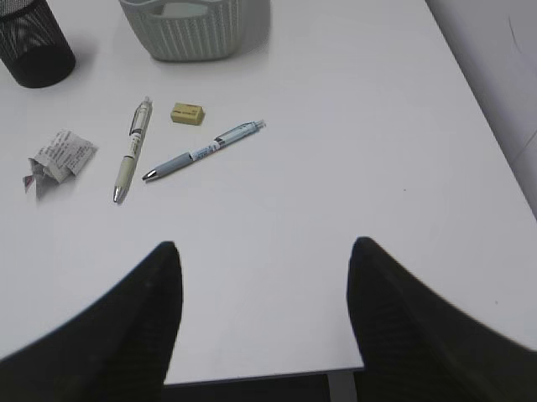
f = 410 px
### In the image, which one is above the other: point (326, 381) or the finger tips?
the finger tips

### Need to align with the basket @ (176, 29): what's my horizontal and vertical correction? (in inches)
left by 3.7 inches, up by 1.5 inches

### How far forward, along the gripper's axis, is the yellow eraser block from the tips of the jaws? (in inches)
14.0 inches

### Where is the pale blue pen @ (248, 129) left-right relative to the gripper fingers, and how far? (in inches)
left by 0.5 inches

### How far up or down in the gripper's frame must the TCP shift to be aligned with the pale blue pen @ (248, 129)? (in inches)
down by 2.2 inches

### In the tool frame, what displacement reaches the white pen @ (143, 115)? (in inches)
left by 5.2 inches, down by 1.9 inches, forward by 14.2 inches

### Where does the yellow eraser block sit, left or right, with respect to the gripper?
left

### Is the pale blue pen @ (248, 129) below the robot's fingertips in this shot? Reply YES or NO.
NO

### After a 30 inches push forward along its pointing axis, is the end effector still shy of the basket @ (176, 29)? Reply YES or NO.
NO

